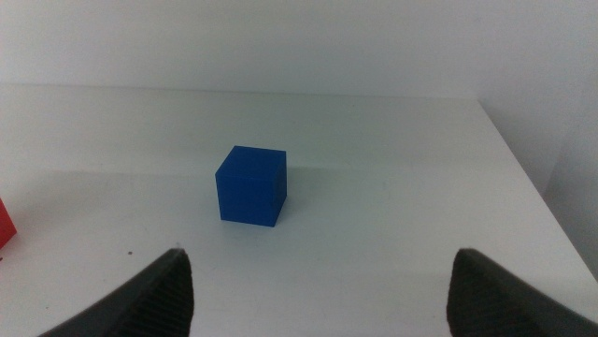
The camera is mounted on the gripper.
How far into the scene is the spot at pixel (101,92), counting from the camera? 62 cm
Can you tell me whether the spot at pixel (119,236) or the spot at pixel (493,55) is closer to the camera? the spot at pixel (119,236)
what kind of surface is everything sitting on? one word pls Table
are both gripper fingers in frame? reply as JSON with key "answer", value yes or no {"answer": "yes"}
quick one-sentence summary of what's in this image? A blue cube sits on a pale flat surface between two dark gripper fingers, with part of a red object cut off at the left edge.
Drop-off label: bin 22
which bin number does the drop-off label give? The label gives bin 22.
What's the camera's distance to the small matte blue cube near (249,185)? 36 cm
